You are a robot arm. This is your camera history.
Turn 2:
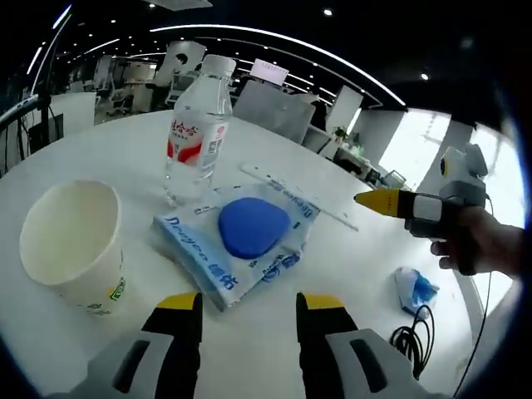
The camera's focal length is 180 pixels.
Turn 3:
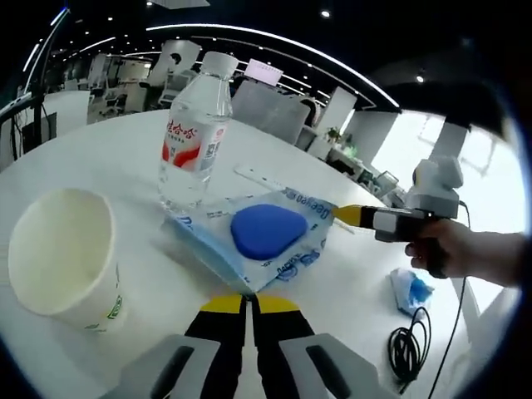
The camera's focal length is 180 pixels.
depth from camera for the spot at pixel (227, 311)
Around 0.081 m.
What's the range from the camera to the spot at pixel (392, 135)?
Around 2.982 m.
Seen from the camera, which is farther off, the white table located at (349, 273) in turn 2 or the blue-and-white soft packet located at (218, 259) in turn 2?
The white table.
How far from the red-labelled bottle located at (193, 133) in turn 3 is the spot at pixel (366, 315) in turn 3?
Around 0.292 m.
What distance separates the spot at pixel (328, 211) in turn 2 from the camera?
Around 0.326 m.
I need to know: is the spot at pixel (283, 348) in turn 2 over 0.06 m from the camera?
Yes.
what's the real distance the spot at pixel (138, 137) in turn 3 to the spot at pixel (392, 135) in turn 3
Around 4.670 m.
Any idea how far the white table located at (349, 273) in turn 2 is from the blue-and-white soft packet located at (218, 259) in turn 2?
Around 0.182 m.
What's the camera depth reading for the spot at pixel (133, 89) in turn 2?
Around 2.636 m.
